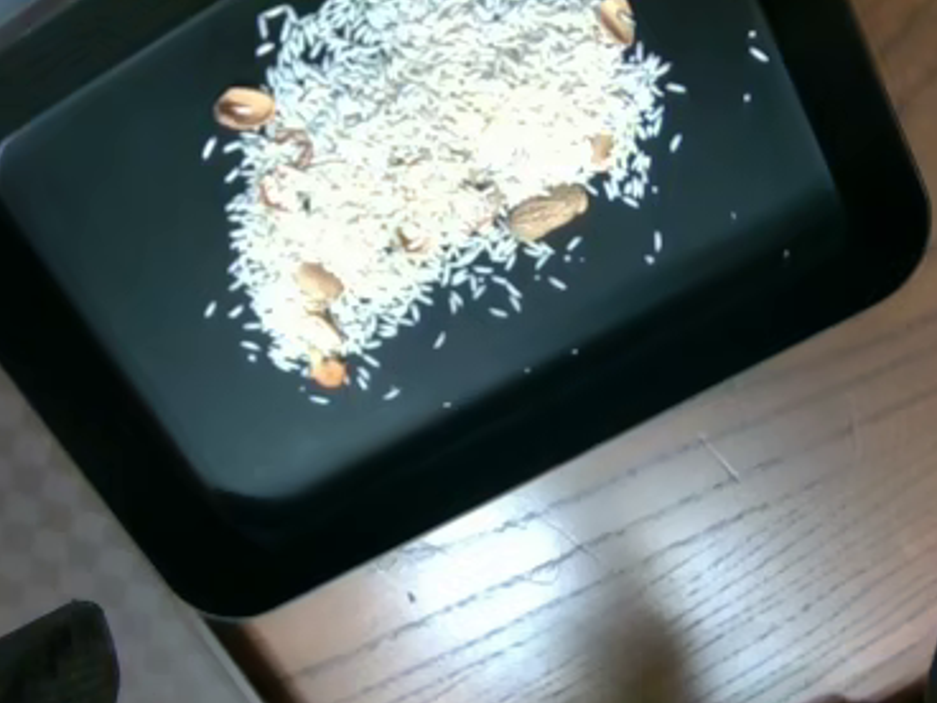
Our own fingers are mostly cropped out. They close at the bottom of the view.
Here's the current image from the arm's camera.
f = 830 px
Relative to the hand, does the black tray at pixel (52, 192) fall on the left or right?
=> Left
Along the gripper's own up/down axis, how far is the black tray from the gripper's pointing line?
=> 1.3 centimeters up
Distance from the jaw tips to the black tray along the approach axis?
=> 20.4 centimeters
